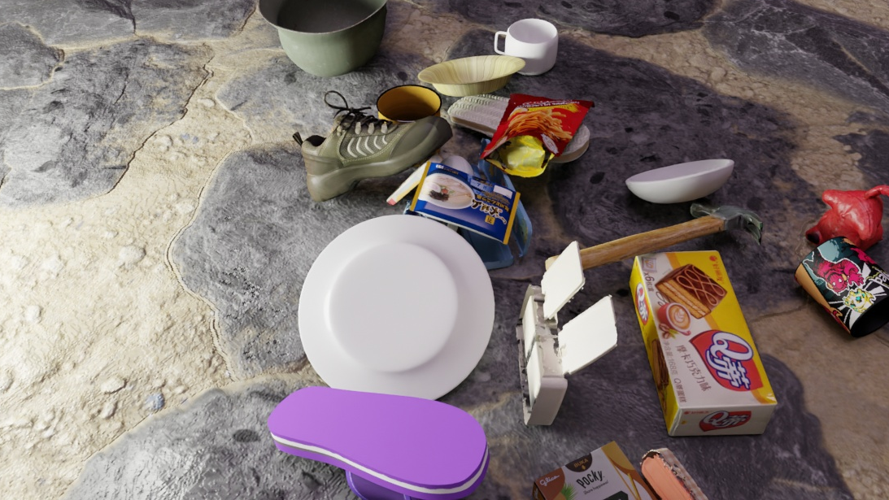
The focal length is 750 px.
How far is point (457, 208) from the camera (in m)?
0.978
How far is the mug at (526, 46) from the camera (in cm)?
135.6
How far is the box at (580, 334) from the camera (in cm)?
83.6
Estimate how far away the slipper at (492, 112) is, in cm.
119.7
